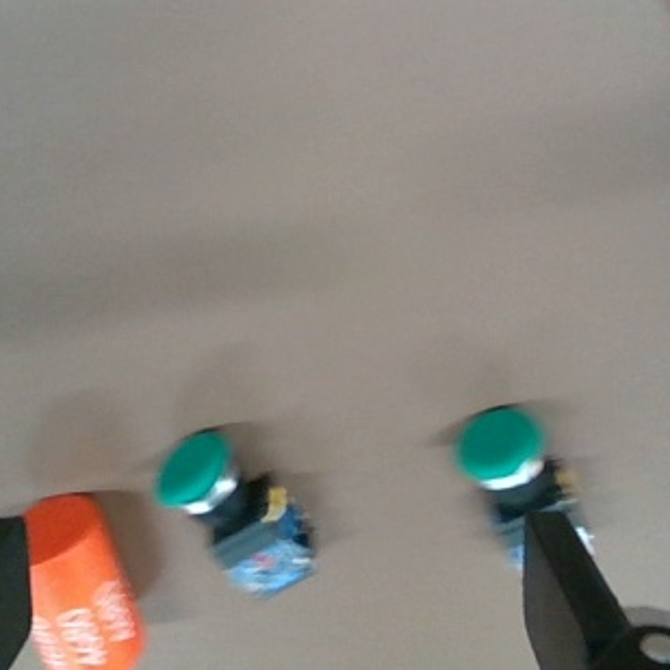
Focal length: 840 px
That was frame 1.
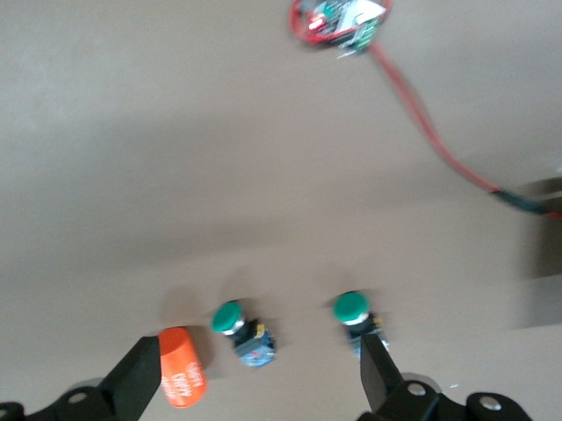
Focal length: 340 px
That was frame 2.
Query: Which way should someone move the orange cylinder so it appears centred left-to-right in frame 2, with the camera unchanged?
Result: right
